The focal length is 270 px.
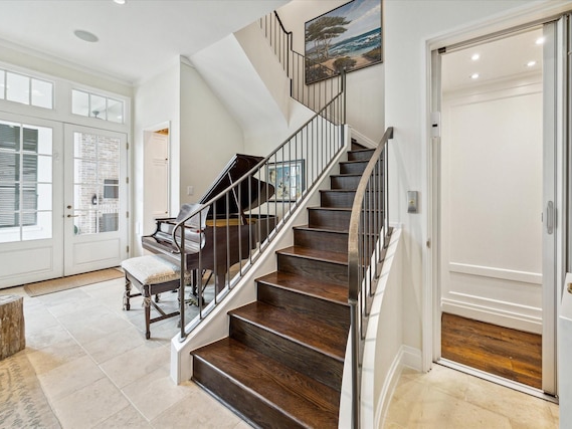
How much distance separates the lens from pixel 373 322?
1.52 meters

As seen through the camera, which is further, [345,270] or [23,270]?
[23,270]

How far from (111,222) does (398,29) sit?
5.02 metres

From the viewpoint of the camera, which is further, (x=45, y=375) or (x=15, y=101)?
(x=15, y=101)

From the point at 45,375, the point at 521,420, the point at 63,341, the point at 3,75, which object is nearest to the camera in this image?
the point at 521,420

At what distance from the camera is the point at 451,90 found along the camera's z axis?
3.03 metres

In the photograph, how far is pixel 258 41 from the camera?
398 cm

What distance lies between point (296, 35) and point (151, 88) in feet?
9.12

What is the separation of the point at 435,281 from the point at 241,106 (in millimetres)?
3785

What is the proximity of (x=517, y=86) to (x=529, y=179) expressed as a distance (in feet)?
3.05

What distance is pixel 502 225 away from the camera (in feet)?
9.27

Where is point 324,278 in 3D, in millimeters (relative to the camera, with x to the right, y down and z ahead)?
(304, 509, 2168)

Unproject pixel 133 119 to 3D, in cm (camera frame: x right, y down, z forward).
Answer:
(-274, -172, 502)

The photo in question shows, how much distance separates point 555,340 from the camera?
1.74 m

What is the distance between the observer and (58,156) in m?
4.24

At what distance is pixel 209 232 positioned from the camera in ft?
8.30

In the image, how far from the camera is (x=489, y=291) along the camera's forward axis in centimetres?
288

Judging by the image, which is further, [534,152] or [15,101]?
[15,101]

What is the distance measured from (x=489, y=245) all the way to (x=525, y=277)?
423 millimetres

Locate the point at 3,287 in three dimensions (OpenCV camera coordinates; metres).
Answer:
(-3.83, 1.00, 3.84)

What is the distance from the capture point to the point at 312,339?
5.57 ft

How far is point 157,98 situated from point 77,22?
1.29 m

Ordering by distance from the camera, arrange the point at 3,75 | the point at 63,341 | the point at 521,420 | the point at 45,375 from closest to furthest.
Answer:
the point at 521,420
the point at 45,375
the point at 63,341
the point at 3,75
